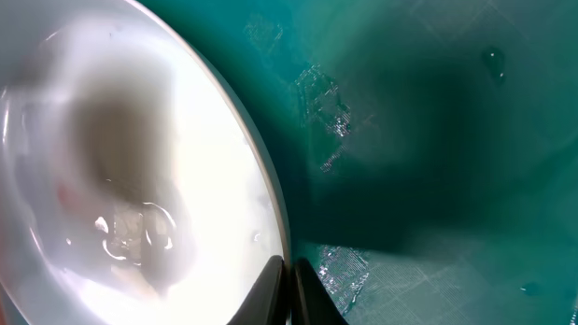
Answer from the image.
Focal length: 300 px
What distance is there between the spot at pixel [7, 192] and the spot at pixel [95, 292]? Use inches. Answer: 2.7 inches
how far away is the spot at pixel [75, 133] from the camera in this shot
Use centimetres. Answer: 13.4 centimetres
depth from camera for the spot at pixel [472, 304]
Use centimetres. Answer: 9.4 centimetres
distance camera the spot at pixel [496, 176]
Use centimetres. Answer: 8.4 centimetres
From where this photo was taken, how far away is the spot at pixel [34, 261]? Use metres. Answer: 0.158 metres
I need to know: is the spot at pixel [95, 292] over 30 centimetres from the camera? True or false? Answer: false
